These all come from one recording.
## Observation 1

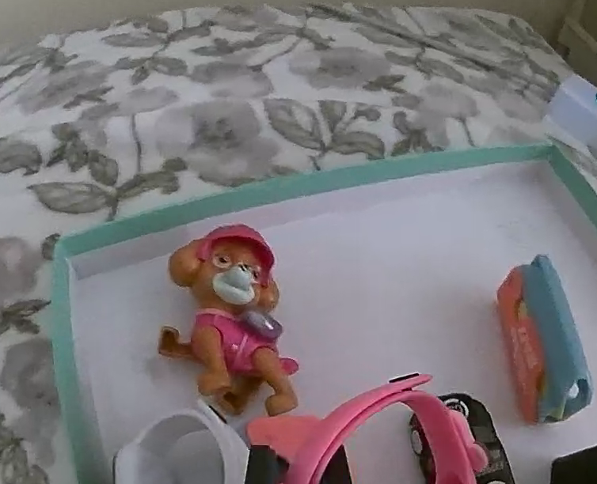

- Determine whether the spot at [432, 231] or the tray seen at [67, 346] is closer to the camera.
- The tray seen at [67, 346].
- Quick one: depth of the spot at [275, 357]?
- Around 0.184 m.
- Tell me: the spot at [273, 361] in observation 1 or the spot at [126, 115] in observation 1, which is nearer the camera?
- The spot at [273, 361] in observation 1.
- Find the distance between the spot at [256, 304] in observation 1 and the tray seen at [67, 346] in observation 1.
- Around 0.082 m.
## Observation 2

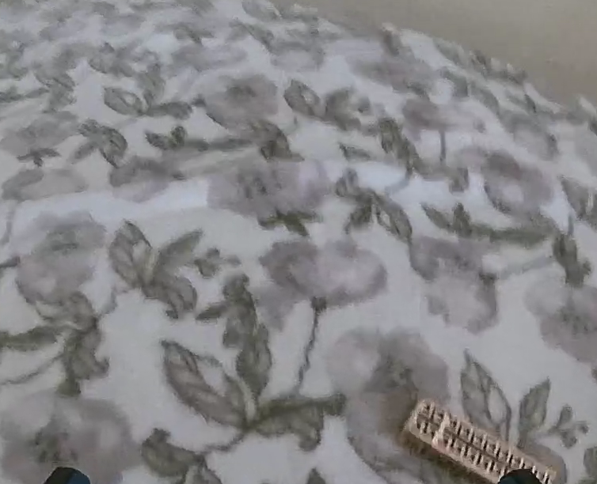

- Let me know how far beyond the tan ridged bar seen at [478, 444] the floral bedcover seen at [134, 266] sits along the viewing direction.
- Around 0.072 m.
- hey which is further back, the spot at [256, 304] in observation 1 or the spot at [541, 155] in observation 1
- The spot at [541, 155] in observation 1.
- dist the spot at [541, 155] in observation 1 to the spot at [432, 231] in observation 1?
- Around 0.098 m.
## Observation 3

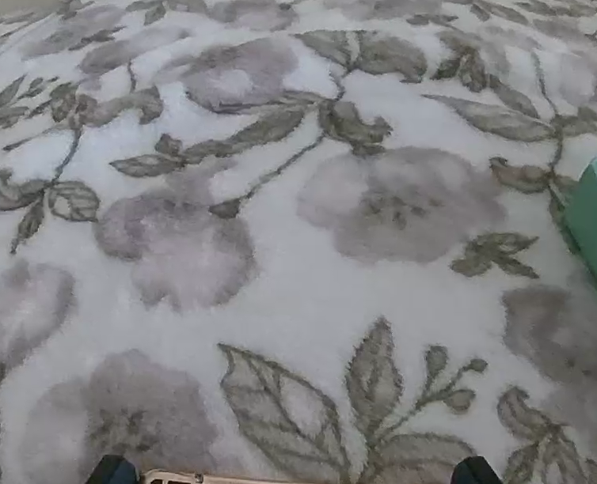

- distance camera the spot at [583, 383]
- Around 0.132 m.
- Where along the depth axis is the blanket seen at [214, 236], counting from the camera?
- Around 0.171 m.
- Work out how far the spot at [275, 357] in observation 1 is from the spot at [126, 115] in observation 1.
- Around 0.191 m.
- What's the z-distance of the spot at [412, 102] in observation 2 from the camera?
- Around 0.379 m.
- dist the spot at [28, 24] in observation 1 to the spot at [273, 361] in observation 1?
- Around 0.434 m.
